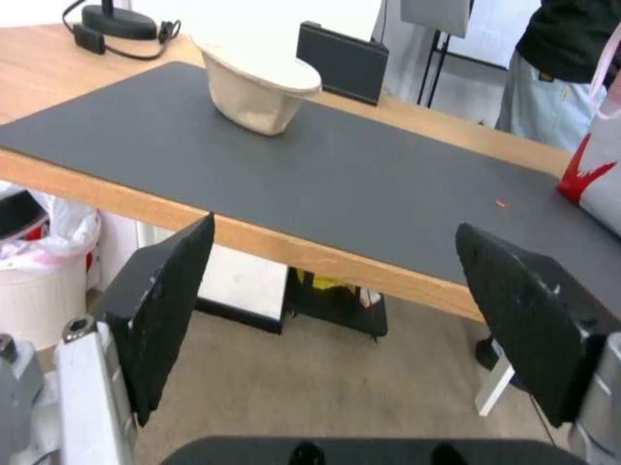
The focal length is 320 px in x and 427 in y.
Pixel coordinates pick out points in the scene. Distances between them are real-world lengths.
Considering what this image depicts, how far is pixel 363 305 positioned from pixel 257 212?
3.632 feet

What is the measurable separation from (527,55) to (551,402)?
1.432 meters

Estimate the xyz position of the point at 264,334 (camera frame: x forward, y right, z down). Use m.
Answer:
(1.225, -0.174, 0.291)

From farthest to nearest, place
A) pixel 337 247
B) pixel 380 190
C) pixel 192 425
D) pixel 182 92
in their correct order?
pixel 192 425, pixel 182 92, pixel 380 190, pixel 337 247

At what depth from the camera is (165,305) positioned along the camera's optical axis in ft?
0.304

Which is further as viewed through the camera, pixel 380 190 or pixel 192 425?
pixel 192 425

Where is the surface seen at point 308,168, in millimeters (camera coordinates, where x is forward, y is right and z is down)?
(390, -1, -61)

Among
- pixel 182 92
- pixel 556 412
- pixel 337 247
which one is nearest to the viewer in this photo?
pixel 556 412

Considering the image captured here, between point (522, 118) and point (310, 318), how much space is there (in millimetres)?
1020

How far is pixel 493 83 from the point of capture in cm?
273.0

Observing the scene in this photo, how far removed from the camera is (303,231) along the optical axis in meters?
0.294

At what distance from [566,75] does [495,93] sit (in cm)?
192.3

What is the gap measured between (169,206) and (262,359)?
0.931 meters

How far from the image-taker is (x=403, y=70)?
2.847m

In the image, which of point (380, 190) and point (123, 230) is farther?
point (123, 230)

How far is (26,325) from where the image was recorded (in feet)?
2.843

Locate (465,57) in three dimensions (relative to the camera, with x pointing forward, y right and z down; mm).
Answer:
(2570, 1284, -1096)

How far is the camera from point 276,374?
3.642 feet

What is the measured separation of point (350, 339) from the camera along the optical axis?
1293 mm

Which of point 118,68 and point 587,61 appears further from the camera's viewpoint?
point 587,61

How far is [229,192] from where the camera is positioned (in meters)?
0.313

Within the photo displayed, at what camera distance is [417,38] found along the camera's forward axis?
2725 millimetres

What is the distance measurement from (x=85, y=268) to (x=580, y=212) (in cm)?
123.5
